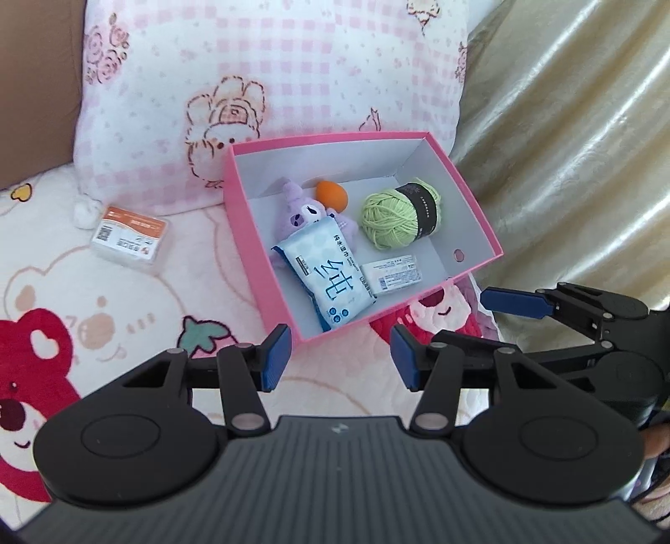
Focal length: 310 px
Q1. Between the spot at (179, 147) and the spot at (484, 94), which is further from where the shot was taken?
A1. the spot at (484, 94)

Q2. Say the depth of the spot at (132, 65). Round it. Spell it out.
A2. twenty-two centimetres

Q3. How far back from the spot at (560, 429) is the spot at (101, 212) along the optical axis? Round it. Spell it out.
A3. twenty-three centimetres

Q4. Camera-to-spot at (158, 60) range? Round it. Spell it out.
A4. twenty-four centimetres

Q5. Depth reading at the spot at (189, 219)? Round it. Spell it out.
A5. thirty-five centimetres

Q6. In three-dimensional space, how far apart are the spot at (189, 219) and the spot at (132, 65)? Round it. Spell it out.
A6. twenty centimetres

